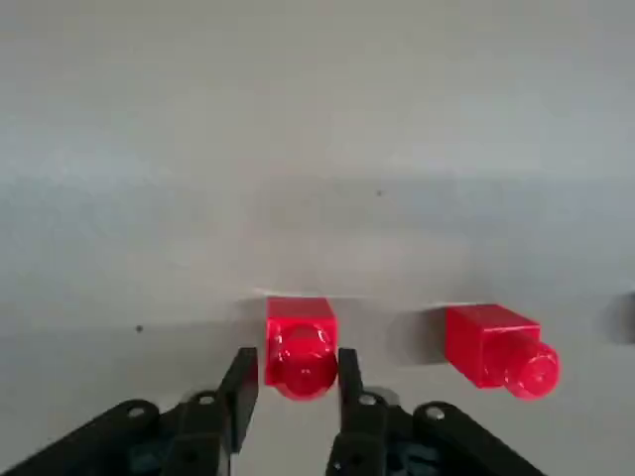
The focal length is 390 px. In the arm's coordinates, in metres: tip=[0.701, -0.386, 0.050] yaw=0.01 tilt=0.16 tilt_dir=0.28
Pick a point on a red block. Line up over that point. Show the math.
Red block: at (494, 347)
Spot straight below the gripper: (298, 368)
Offset right in the picture ≈ 0.092 m
Offset up in the picture ≈ 0.000 m
Picture right, in the arm's axes = (cos(yaw), sin(yaw)) = (cos(0.01), sin(0.01)) = (1.000, 0.010)
Picture up, in the arm's axes = (-sin(yaw), cos(yaw)) = (-0.010, 1.000)
Move = offset right × picture right + offset up × picture up = 0.092 × (1.000, 0.010) + 0.000 × (-0.010, 1.000) = (0.092, 0.001) m
New position = tip + move = (0.701, -0.386) + (0.092, 0.001) = (0.793, -0.385) m
Length of the move = √(0.092² + 0.001²) = 0.092 m
Already lined up (within 0.02 m)? 0.092 ≥ 0.02, so no
